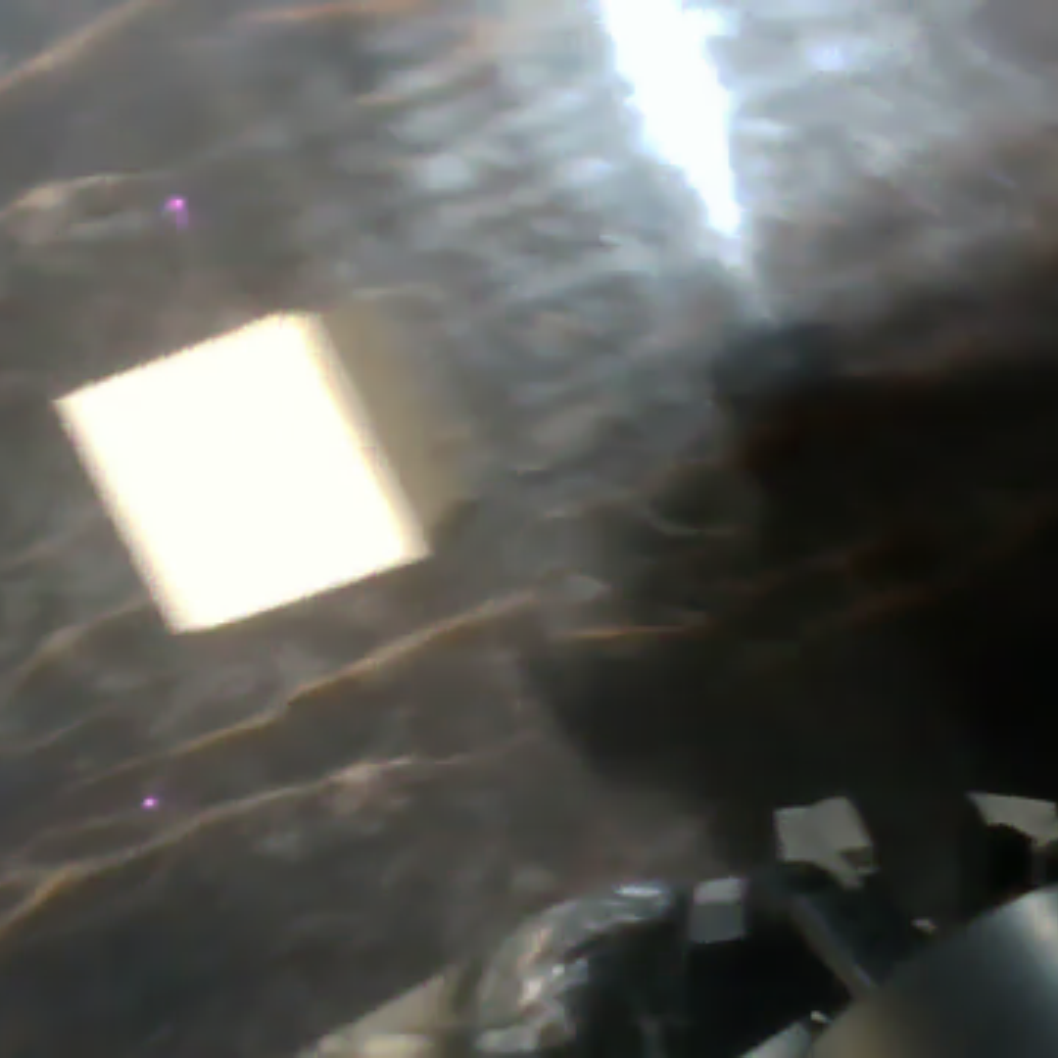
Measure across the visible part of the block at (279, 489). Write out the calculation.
Physical span ≈ 5.2 cm
Edges: (221, 337), (319, 593)
Apparent span = √((319 - 221)² + (593 - 337)²) = 274 px
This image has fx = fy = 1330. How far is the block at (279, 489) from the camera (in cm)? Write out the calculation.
Depth = focal length · physical span / apparent span = 1330 · 5.2 / 274 = 25.2 cm
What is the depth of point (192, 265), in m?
0.29
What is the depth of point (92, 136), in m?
0.29
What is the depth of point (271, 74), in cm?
28.4
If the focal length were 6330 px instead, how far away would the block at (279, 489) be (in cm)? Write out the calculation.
Depth = focal length · physical span / apparent span = 6330 · 5.2 / 274 = 120.1 cm
